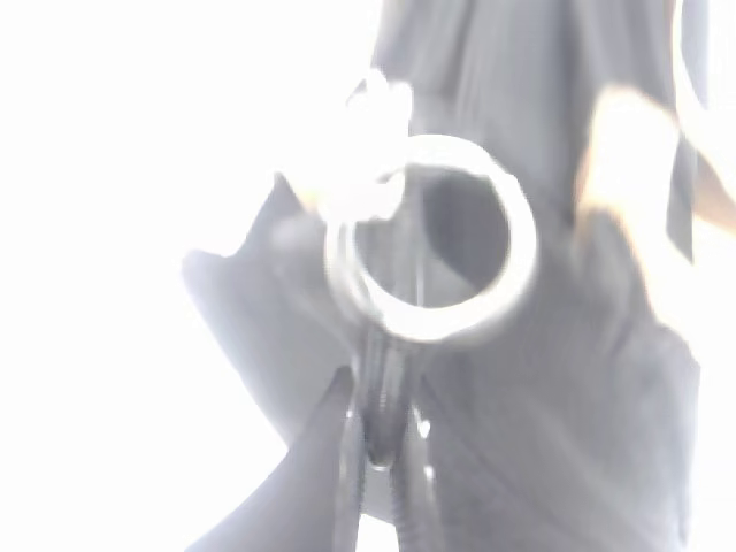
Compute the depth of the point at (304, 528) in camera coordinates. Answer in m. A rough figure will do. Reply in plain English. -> The range from the camera to the point at (304, 528) is 0.07 m.
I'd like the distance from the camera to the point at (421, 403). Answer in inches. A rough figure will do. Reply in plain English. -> Along the camera's viewing axis, the point at (421, 403) is 4 in out.
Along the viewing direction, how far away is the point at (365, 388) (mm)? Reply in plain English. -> The camera sees the point at (365, 388) at a depth of 106 mm.
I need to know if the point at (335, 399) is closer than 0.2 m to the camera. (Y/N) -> Y
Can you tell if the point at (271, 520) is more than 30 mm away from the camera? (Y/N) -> Y
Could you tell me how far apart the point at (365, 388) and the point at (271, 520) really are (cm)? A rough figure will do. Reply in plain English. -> From the point at (365, 388) to the point at (271, 520) it is 4 cm.
